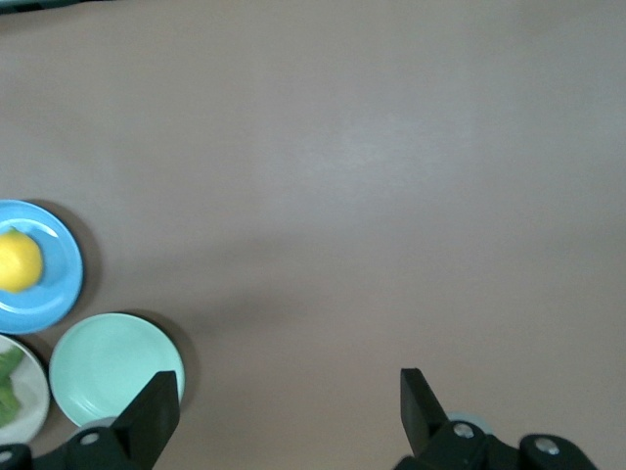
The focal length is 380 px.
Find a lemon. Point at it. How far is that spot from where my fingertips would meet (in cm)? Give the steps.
Where the fingertips would meet: pixel (290, 374), depth ≈ 16.4 cm
Lemon: pixel (19, 260), depth ≈ 51.9 cm
Forward = object depth - fingertip depth = 51.9 - 16.4 = 35.5 cm
Right of the fingertips ≈ -40.0 cm
Down from the fingertips ≈ -2.6 cm
Distance = sqrt(forward^2 + right^2 + down^2) = sqrt(35.5^2 + (-40.0)^2 + (-2.6)^2) = 53.5 cm
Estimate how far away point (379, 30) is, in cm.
54.2
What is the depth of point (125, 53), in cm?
54.0
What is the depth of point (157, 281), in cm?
57.9
